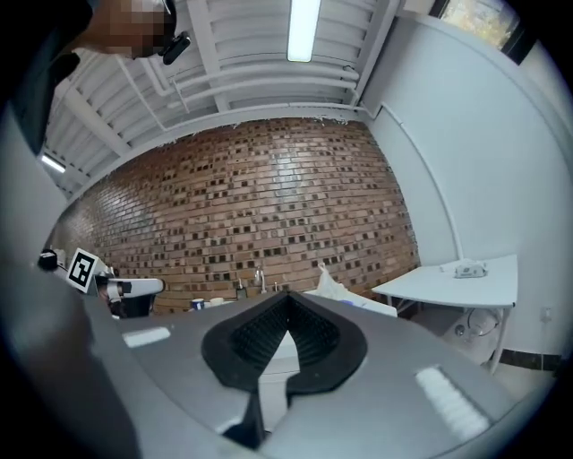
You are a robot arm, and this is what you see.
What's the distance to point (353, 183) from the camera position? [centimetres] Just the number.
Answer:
106.9
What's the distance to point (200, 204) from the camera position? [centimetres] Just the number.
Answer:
93.3
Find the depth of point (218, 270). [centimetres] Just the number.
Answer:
82.4
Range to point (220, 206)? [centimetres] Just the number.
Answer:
94.1
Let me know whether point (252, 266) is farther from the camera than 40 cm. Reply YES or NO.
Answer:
YES
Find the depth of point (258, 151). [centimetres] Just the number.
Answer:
109.7
